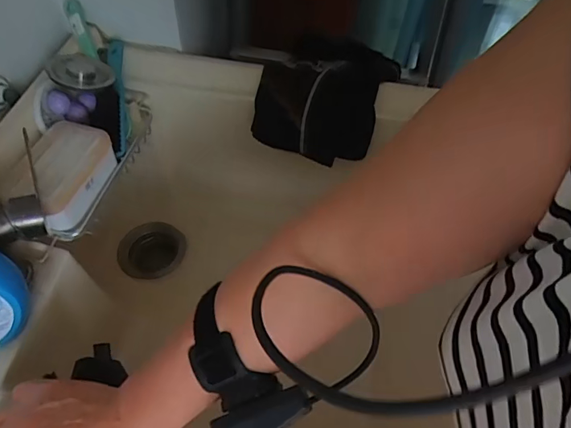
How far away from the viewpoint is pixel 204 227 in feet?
2.40

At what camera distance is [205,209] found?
29.12 inches

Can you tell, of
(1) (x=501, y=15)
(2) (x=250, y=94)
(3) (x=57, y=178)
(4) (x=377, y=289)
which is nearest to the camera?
(4) (x=377, y=289)

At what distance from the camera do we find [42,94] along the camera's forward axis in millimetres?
545

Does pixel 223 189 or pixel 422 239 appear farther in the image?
pixel 223 189

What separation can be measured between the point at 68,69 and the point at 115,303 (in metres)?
0.31

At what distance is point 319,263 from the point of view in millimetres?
284

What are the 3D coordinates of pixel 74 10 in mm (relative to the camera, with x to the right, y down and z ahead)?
(-288, -279, 600)

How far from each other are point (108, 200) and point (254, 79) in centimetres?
31.0

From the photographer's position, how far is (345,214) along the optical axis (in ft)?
0.86

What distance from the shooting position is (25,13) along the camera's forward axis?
2.075 ft

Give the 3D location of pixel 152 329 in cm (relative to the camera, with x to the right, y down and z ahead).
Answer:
(-20.0, 17.3, 66.4)

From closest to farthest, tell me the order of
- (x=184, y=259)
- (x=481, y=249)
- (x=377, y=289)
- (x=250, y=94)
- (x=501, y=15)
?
1. (x=481, y=249)
2. (x=377, y=289)
3. (x=250, y=94)
4. (x=184, y=259)
5. (x=501, y=15)

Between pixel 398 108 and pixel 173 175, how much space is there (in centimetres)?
35.8

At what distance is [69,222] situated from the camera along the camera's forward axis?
497 mm

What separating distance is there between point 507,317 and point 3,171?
0.51m

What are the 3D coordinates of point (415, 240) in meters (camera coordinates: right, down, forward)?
(0.072, 0.015, 0.252)

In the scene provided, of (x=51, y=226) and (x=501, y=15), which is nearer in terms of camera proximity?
(x=51, y=226)

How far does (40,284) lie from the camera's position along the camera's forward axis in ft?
1.53

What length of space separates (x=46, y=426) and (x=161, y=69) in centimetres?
49.0

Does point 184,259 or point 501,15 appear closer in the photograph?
point 184,259

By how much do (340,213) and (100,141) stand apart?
0.39 m

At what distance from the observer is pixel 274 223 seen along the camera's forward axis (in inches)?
28.47
